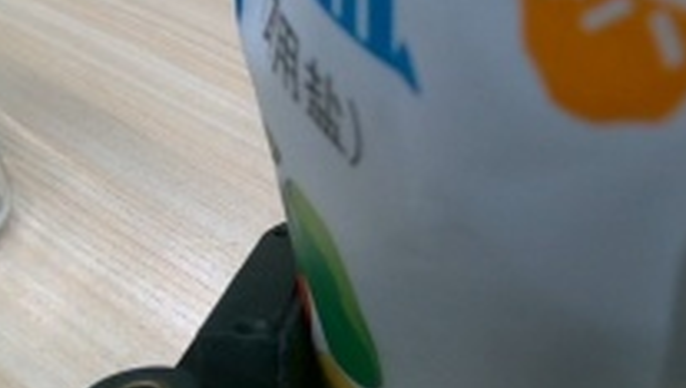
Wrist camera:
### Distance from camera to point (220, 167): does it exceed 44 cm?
no

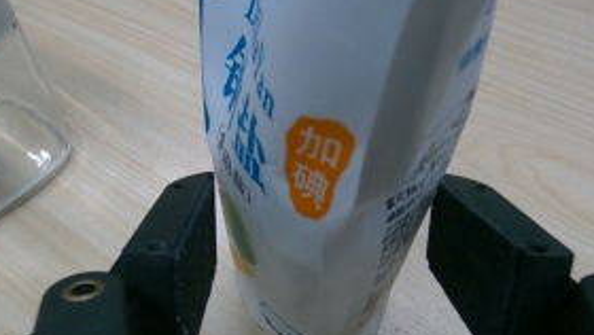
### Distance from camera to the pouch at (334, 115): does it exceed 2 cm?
yes

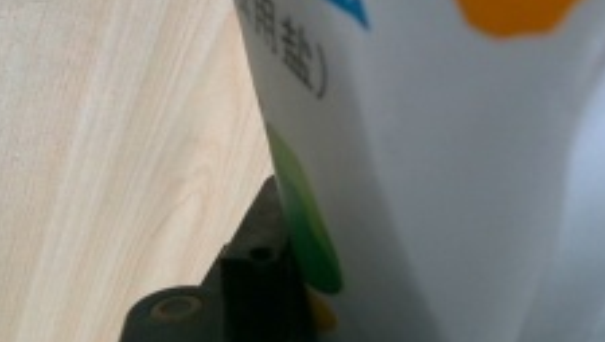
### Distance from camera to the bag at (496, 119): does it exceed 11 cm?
no

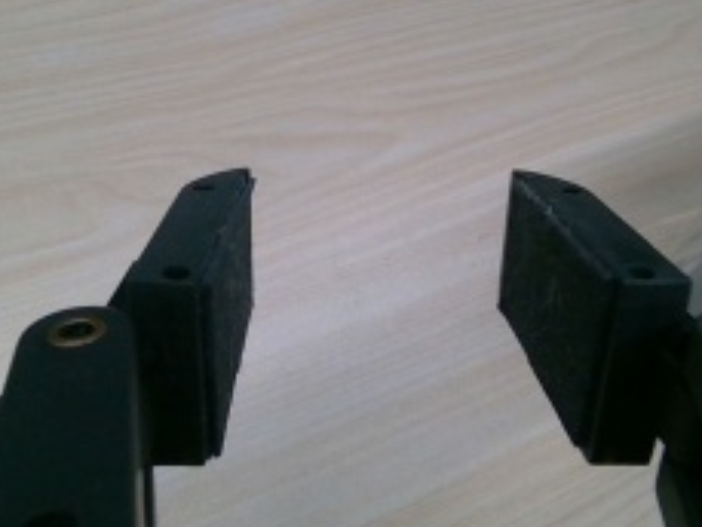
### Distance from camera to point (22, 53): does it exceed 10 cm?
yes

